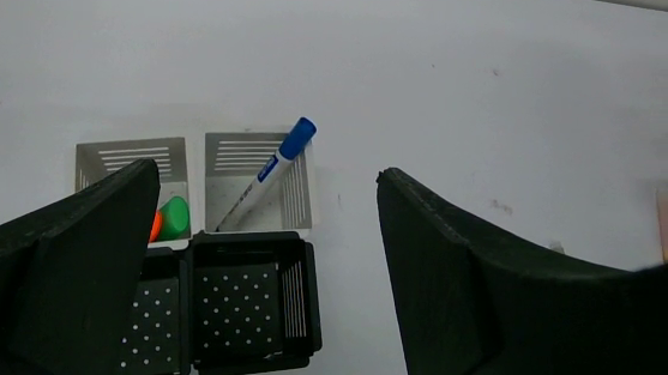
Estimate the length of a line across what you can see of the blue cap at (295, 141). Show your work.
Actual size ≈ 3.3 cm
Edge pixels: (284, 157), (310, 122)
Size in pixels = √((310 - 284)² + (157 - 122)²) = 44 px
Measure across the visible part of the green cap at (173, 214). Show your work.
Actual size ≈ 2.7 cm
Edge pixels: (173, 198), (173, 239)
Size in pixels = 239 - 198 = 41 px
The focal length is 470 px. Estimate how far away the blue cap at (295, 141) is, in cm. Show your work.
Depth = focal length · actual size / size in pixels = 470 · 3.3 / 44 = 35.2 cm
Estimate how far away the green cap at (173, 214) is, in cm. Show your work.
Depth = focal length · actual size / size in pixels = 470 · 2.7 / 41 = 31.0 cm
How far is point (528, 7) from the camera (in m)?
0.624
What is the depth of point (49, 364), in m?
0.083
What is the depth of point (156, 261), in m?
0.323
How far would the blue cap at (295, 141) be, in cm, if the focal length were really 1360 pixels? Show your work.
Depth = focal length · actual size / size in pixels = 1360 · 3.3 / 44 = 102.0 cm
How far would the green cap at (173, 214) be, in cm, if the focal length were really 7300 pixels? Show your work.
Depth = focal length · actual size / size in pixels = 7300 · 2.7 / 41 = 480.7 cm
